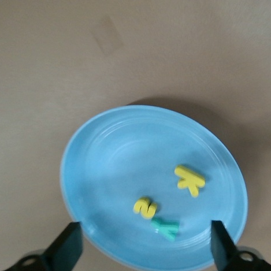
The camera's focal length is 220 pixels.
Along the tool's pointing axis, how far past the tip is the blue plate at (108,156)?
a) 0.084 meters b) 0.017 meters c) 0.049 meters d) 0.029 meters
a
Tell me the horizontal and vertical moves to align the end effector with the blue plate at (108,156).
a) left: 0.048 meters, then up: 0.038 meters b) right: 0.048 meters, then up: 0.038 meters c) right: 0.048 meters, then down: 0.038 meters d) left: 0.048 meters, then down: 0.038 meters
a
